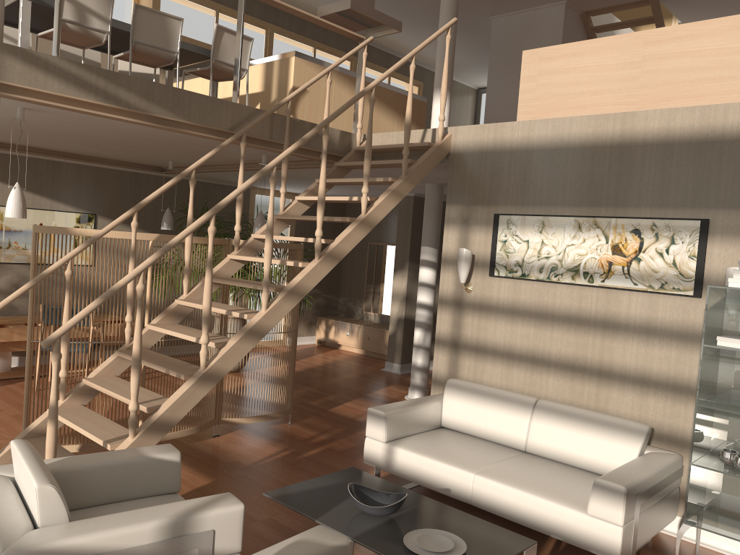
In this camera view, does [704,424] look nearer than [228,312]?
Yes

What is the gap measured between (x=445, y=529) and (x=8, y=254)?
603 centimetres

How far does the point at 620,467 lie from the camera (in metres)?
3.48

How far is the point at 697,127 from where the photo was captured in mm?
4009

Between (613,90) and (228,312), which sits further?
(613,90)

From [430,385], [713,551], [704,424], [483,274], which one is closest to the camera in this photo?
[704,424]

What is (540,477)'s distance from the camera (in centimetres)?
375

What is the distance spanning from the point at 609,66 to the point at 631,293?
1645 millimetres

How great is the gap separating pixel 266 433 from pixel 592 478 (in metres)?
2.78

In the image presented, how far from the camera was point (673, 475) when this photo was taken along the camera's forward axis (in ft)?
12.1

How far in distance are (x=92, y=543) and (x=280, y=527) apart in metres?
1.61

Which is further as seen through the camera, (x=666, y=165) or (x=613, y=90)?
(x=613, y=90)

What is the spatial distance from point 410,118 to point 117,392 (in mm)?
2844

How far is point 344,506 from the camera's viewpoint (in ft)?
11.0

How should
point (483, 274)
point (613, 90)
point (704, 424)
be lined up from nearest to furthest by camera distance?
point (704, 424) < point (613, 90) < point (483, 274)

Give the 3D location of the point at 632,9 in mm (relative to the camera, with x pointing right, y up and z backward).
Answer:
(5011, 5107, -12224)

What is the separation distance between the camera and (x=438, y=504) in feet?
11.4

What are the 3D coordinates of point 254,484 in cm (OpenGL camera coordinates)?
(-79, -140, -435)

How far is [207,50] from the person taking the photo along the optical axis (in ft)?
20.2

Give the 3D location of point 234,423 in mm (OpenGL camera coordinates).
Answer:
(-1133, -1224, -5359)

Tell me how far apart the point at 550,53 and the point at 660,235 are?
1.71 m

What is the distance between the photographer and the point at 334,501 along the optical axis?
11.2 ft

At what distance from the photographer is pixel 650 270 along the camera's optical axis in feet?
13.7
